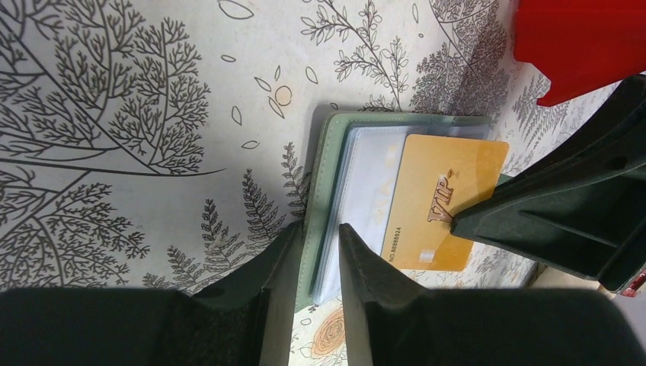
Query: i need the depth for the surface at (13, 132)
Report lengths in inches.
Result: That's 3.0 inches.
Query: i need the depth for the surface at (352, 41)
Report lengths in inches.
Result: That's 5.1 inches.
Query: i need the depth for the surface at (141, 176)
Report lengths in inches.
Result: That's 3.9 inches.
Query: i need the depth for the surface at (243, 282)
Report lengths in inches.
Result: That's 3.1 inches.
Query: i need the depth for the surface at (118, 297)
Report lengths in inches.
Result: That's 1.3 inches.
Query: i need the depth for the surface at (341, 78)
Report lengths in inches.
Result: That's 5.3 inches.
